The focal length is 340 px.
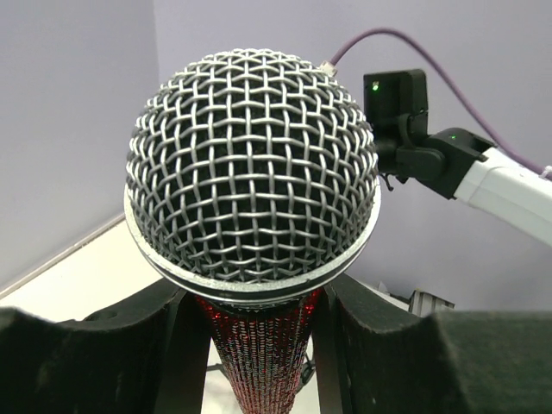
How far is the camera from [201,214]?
2.50 inches

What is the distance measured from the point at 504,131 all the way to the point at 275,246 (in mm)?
656

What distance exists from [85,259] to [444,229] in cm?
77.3

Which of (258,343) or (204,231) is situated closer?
(204,231)

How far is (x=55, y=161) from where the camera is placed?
0.648m

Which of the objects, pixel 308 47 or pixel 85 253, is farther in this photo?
pixel 85 253

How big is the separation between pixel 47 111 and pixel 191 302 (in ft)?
2.175

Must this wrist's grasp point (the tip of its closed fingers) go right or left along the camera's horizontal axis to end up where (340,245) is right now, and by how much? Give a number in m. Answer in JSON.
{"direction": "right", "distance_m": 0.019}

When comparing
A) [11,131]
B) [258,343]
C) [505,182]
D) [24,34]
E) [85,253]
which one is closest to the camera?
[258,343]

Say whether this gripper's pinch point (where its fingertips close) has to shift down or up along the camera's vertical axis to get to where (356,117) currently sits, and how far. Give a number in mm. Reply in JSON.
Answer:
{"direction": "up", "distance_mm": 39}

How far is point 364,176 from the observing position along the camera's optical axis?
73mm

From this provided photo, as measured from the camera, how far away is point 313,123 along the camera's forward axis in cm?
6.5

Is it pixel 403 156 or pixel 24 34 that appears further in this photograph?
pixel 24 34

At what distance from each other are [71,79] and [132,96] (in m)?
0.156

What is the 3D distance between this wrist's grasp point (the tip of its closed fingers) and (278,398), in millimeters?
69

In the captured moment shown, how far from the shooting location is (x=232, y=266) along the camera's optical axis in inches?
2.64

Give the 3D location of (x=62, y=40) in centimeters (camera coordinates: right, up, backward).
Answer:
(-37.1, 29.3, -57.4)

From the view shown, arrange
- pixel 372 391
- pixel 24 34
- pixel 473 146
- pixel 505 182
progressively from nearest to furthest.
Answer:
pixel 372 391 → pixel 505 182 → pixel 473 146 → pixel 24 34

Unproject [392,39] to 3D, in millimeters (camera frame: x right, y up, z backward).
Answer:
(196, 297, -577)

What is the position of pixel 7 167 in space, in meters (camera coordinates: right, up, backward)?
(-0.464, 0.074, -0.572)

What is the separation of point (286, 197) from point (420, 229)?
2.407 ft

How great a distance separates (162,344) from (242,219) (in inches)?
1.49

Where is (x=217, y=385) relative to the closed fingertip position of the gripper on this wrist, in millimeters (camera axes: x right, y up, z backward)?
(-95, -275, -415)

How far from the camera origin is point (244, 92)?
0.210ft

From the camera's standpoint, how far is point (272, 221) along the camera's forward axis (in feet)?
0.207

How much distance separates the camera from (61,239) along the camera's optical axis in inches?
28.84

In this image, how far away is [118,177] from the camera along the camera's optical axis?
819 millimetres
